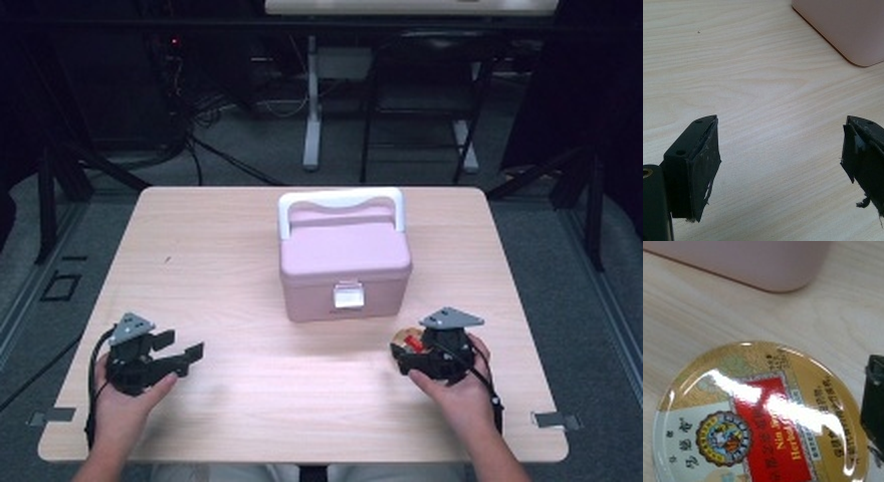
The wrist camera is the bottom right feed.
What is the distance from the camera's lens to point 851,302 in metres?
0.179

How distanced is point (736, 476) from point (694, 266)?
0.113m

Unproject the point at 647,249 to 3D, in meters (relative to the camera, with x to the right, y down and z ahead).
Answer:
(-0.060, -0.058, 0.177)

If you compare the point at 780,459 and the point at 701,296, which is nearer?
the point at 780,459

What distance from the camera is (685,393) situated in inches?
3.91

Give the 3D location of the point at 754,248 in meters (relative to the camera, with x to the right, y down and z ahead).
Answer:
(-0.004, -0.048, 0.151)

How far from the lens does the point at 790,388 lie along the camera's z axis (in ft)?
0.404

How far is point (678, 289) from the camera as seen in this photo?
0.172 m

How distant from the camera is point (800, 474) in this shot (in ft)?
0.362

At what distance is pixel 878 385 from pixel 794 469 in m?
0.037

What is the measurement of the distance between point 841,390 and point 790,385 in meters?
0.017

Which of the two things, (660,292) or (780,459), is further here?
(660,292)

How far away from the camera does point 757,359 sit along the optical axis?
0.420ft

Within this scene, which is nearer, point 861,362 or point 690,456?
point 690,456

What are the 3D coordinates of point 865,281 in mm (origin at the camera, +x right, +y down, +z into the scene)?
(50, -40, 187)

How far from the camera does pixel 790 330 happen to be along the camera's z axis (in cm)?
16.7

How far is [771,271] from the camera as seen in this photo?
16.1 centimetres

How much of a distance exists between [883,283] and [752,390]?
0.103m

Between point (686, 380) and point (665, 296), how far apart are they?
8.0cm

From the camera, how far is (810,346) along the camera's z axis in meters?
0.164

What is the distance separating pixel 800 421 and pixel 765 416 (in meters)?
0.011
